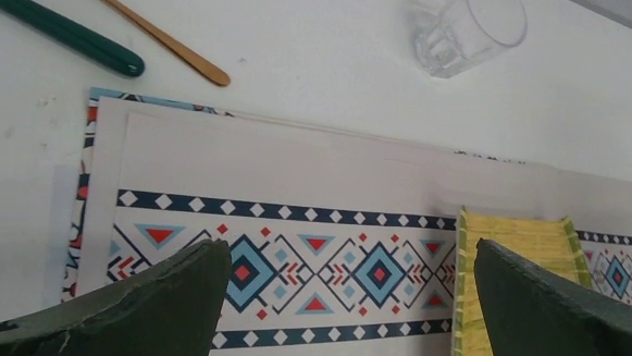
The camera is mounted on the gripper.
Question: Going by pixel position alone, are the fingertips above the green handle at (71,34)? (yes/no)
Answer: No

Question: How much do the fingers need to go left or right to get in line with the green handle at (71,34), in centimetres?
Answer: Left 15cm

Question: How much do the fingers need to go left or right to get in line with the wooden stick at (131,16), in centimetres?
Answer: Left 13cm

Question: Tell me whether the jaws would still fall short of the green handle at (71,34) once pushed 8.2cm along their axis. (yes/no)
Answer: Yes

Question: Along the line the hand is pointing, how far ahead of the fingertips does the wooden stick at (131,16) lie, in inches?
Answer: Roughly 6in

